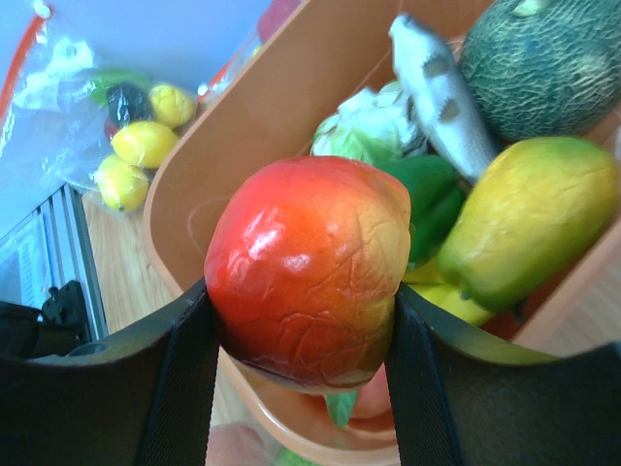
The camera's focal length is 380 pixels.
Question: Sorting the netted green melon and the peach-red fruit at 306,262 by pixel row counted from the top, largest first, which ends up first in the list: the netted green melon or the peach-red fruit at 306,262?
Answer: the peach-red fruit

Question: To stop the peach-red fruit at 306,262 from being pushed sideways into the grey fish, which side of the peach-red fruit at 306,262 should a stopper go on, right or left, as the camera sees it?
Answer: right

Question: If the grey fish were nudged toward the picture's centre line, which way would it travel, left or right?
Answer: left

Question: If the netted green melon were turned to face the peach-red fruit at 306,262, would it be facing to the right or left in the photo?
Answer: left

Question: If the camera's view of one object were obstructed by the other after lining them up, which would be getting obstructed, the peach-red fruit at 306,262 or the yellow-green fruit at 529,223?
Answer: the yellow-green fruit

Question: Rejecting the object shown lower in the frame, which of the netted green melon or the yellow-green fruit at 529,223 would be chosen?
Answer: the netted green melon

